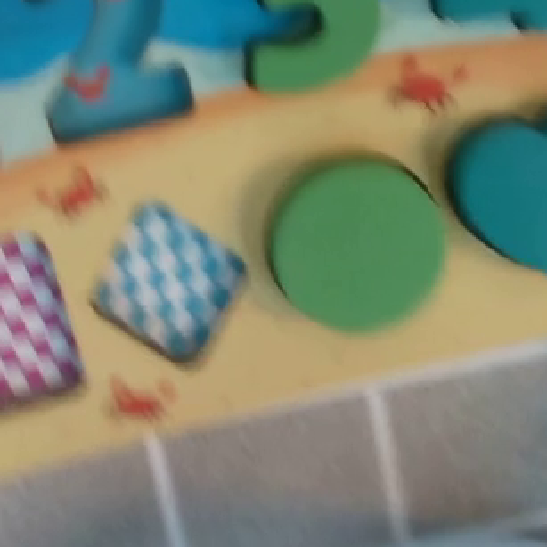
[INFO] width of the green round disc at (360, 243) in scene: 3.4 cm
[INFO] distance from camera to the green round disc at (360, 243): 20.5 cm
